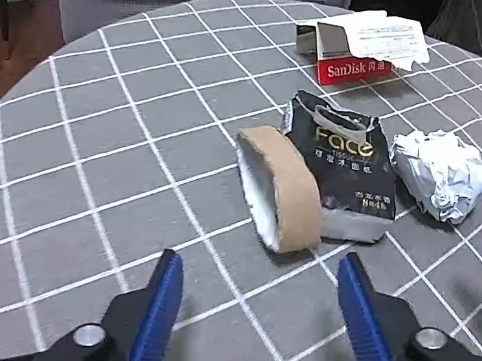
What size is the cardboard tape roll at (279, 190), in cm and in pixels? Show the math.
Physical size: about 5.7 cm
Opposite edges: (266, 125), (294, 252)
Size in pixels = sqrt((294 - 266)^2 + (252 - 125)^2) = 130 px
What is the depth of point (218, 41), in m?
0.286
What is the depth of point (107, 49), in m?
0.255
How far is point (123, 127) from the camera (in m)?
0.207
